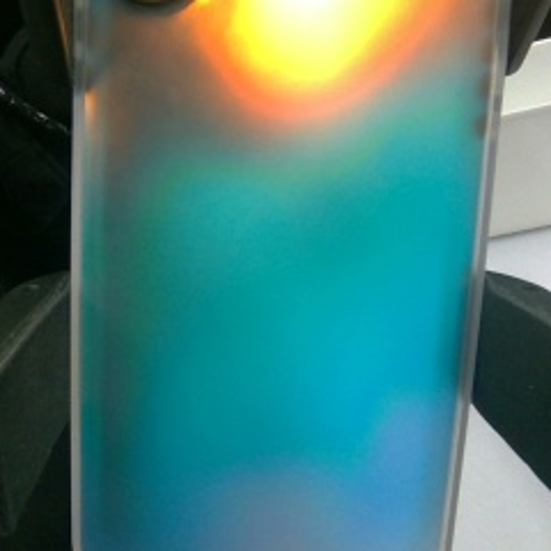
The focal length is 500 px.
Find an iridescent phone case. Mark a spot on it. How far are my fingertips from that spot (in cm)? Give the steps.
Where the fingertips would meet: pixel (263, 304), depth ≈ 11.2 cm
Iridescent phone case: pixel (283, 118), depth ≈ 7.0 cm
Forward = object depth − fingertip depth = 7.0 − 11.2 = -4.2 cm
Right of the fingertips ≈ 0.0 cm
Down from the fingertips ≈ -2.9 cm
Straight-line distance = √(forward² + right² + down²) = √((-4.2)² + 0.0² + (-2.9)²) = 5.1 cm
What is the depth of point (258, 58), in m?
0.069
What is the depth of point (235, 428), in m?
0.077
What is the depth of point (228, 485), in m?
0.078
